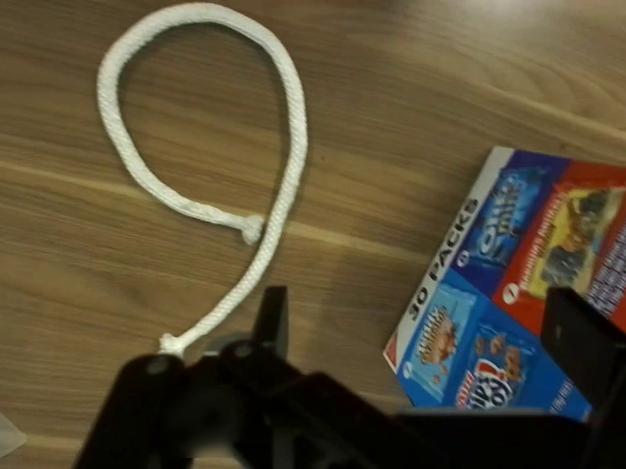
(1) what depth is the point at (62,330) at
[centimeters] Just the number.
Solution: 45.3
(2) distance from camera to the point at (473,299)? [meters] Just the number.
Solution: 0.381
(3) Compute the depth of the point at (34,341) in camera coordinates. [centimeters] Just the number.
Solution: 45.3
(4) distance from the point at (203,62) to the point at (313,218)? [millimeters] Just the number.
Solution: 165
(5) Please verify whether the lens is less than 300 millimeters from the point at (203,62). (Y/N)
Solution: N
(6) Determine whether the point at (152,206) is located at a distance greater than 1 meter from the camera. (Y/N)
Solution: N
